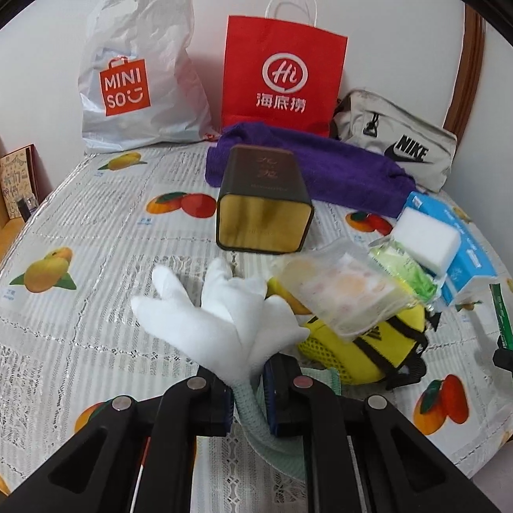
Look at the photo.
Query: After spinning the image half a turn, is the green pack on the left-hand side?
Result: yes
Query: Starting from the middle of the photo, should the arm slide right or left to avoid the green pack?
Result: left
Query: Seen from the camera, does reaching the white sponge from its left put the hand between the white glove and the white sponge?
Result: yes
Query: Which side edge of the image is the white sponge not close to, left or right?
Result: left
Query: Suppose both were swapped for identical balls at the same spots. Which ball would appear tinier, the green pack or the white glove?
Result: the green pack
